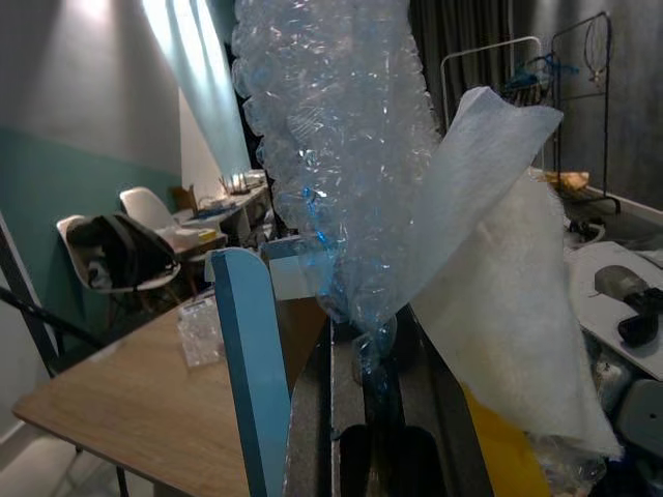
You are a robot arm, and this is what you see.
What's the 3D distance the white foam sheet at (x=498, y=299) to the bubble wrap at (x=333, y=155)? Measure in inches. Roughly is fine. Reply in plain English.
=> Somewhere around 2 in.
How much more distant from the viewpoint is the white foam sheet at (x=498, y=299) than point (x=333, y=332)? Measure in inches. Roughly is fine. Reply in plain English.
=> The white foam sheet at (x=498, y=299) is 1 in farther back.
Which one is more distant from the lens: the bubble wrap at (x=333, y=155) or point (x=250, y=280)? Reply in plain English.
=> Point (x=250, y=280) is the more distant one.
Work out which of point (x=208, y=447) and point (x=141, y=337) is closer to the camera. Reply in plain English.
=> Point (x=208, y=447), it seems.
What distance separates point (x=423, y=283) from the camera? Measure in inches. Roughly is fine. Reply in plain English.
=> Roughly 3 in.
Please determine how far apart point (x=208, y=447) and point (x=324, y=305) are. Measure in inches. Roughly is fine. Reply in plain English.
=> It comes to 15 in.
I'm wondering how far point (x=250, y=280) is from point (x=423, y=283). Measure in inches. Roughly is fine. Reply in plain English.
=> Straight line: 2 in.
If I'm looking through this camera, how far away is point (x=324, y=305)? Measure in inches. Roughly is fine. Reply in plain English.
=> 3 in from the camera.
